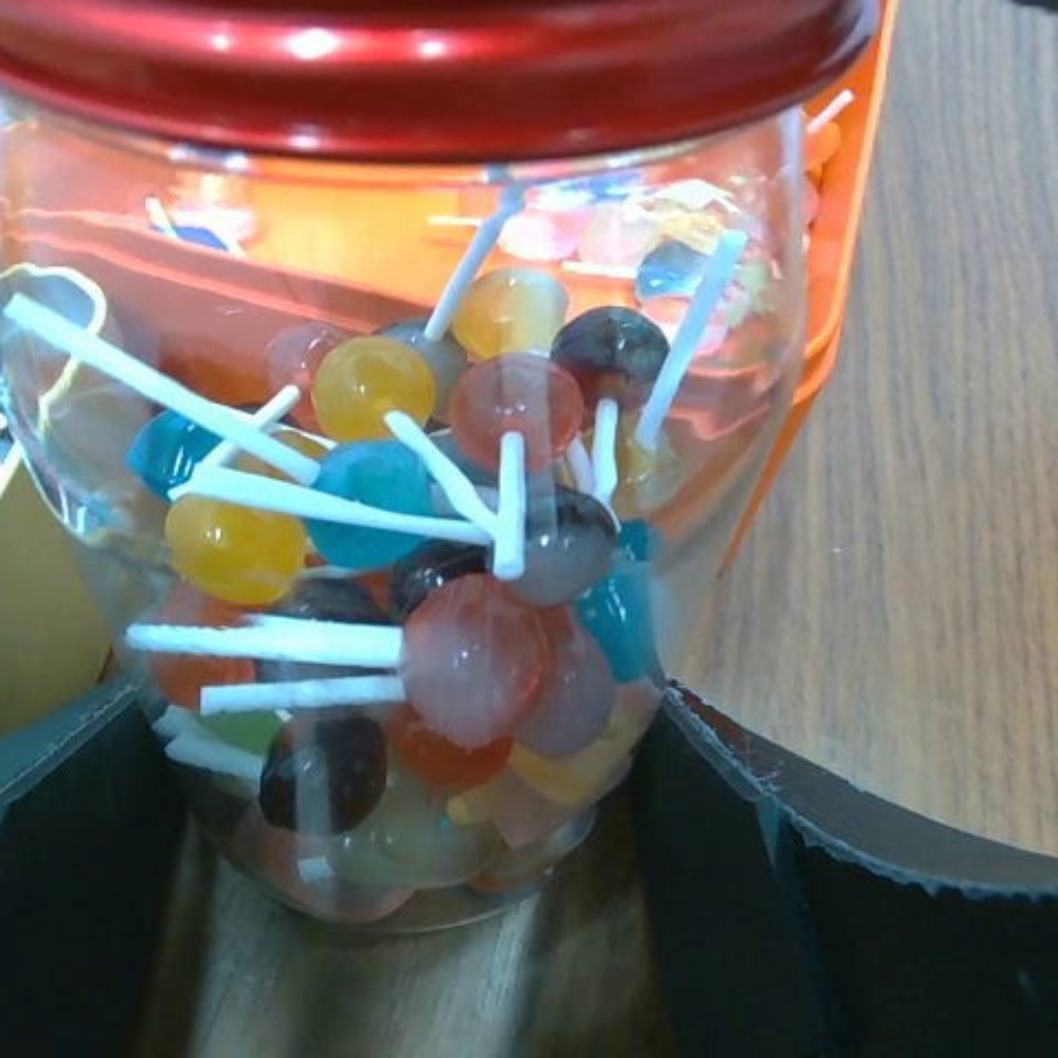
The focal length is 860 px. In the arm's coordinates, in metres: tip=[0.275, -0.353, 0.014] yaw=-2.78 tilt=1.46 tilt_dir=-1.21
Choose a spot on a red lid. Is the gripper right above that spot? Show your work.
Red lid: pixel (331, 78)
Going straight down, the gripper lands at: (410, 698)
Offset right in the picture ≈ 0.002 m
Offset up in the picture ≈ -0.014 m, ignoring height (the point only appears above the landing spot because of the viewpoint)
Picture right, in the arm's axes = (cos(yaw), sin(yaw)) = (cos(-2.78), sin(-2.78)) = (-0.935, -0.354)
Picture up, in the arm's axes = (-sin(yaw), cos(yaw)) = (0.354, -0.935)
Move = offset right × picture right + offset up × picture up = 0.002 × (-0.935, -0.354) + (-0.014) × (0.354, -0.935) = (-0.007, 0.012) m
Target = tip + move = (0.275, -0.353) + (-0.007, 0.012) = (0.268, -0.341) m
Length of the move = √((-0.007)² + 0.012²) = 0.014 m
Lined up (within 0.02 m)? 0.014 < 0.02, so yes
